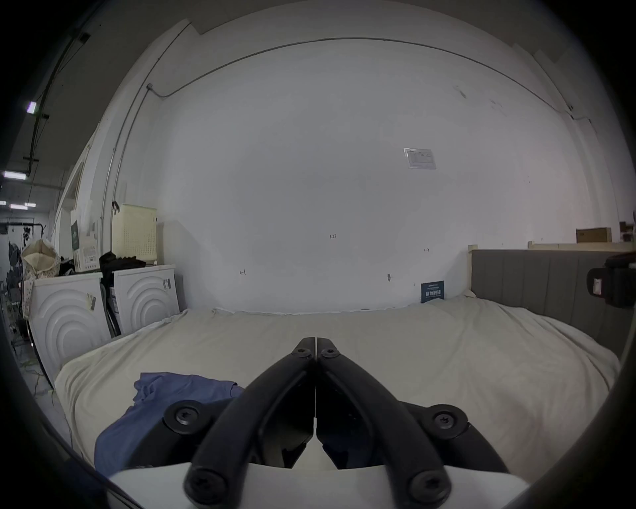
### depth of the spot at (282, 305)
121.8 centimetres from the camera.

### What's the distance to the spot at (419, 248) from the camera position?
Roughly 111.0 centimetres.

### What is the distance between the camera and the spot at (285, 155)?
Approximately 119.7 centimetres.

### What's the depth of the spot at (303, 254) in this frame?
The spot at (303, 254) sits about 119.8 centimetres away.

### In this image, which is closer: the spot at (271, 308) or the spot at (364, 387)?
Looks like the spot at (364, 387).

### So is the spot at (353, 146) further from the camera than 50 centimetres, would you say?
yes

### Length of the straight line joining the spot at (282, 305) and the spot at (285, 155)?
About 103.3 centimetres apart.

